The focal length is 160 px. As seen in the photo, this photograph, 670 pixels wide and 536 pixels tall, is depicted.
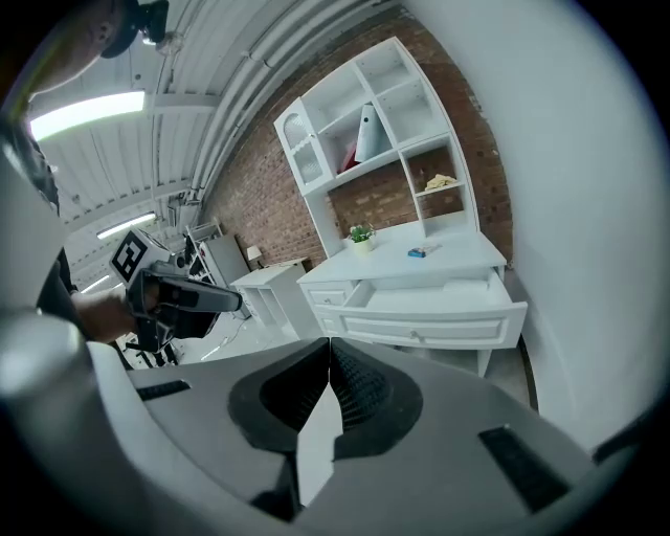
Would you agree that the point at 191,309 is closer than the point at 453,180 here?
Yes

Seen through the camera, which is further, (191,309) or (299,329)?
(299,329)

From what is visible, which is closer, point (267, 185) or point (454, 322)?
point (454, 322)

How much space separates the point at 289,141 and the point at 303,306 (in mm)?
1521

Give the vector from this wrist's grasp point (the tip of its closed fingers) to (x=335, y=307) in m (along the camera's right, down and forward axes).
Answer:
(0.020, 0.115, 0.465)

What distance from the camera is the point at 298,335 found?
155.0 centimetres

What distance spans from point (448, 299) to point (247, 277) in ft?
7.398

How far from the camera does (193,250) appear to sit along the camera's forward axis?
2.641 metres

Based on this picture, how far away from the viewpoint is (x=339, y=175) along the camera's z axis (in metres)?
0.916

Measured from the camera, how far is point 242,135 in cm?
159.4

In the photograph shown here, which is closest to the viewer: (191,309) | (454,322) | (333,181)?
(191,309)

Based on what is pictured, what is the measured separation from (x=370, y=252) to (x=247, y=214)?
203.8cm

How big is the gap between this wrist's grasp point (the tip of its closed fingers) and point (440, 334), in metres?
0.433

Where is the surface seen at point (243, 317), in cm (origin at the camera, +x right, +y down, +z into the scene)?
(-159.5, 100.6, 253.9)

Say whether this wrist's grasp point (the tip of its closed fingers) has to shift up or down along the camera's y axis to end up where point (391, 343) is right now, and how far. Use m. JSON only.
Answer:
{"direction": "down", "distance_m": 0.219}

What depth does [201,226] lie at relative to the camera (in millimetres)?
2675

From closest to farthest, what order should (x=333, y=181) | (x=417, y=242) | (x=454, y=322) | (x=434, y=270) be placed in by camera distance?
(x=454, y=322)
(x=434, y=270)
(x=417, y=242)
(x=333, y=181)

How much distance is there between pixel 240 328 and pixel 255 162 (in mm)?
2488

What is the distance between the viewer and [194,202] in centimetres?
261.7

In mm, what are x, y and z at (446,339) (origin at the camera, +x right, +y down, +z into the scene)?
(327, 222, 366)

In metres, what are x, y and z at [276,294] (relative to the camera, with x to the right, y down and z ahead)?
(-0.529, 0.314, 1.451)

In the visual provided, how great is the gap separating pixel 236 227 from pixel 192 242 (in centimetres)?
102.6

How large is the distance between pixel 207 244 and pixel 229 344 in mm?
1632

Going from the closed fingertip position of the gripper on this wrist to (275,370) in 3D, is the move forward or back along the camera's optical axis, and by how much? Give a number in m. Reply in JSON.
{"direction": "back", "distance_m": 0.044}

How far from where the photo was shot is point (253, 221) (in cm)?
214.5

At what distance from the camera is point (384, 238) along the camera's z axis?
3.787ft

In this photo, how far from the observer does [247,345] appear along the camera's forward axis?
5.805 feet
